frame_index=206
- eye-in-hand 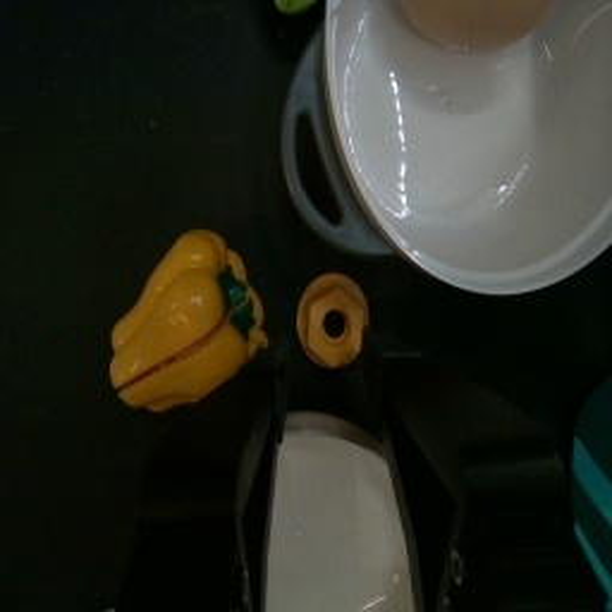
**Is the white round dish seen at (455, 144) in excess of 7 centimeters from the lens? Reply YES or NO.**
YES

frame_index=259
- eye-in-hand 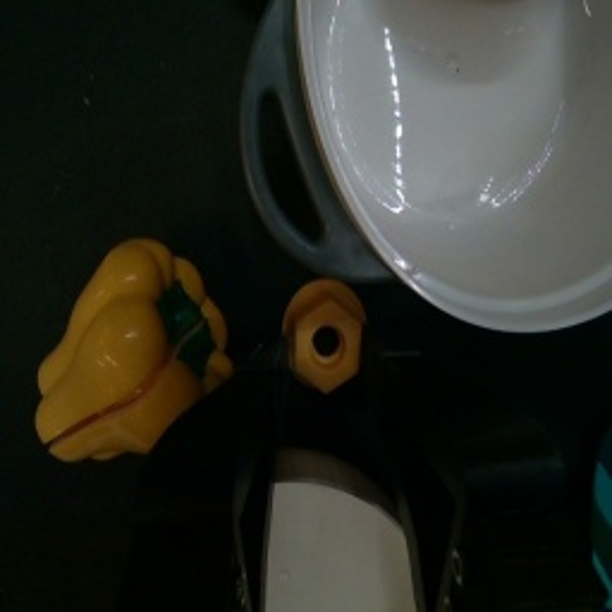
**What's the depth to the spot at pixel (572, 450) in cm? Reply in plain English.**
I'd estimate 16.6 centimeters.

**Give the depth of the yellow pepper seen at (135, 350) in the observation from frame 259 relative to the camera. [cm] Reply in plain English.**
It's about 10.3 centimeters away.

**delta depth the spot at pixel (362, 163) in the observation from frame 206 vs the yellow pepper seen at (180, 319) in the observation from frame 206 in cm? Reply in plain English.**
My estimate is 3.2 centimeters.

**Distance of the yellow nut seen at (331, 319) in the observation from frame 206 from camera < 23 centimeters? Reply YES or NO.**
YES

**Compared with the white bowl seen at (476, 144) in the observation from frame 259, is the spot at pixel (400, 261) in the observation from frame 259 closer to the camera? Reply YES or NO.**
YES

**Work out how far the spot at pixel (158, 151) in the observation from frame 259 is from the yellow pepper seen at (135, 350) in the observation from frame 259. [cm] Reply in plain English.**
Roughly 6.1 centimeters.

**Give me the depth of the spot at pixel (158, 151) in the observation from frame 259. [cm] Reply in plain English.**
The spot at pixel (158, 151) in the observation from frame 259 sits about 13.6 centimeters away.

